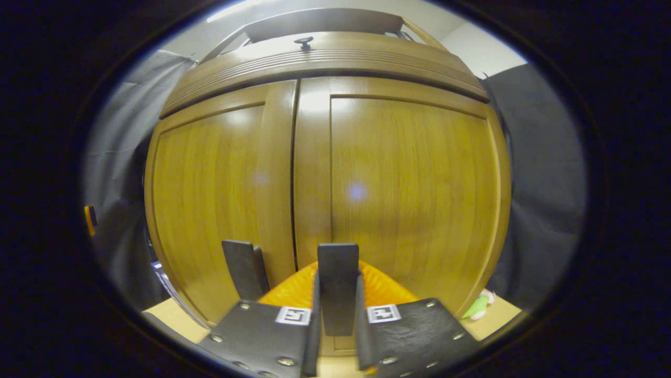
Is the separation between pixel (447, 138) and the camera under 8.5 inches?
yes

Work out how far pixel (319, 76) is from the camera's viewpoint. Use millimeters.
142

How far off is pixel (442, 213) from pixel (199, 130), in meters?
0.288

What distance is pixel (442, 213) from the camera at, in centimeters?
14.3

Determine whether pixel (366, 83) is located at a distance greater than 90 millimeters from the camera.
yes

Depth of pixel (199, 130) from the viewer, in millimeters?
138

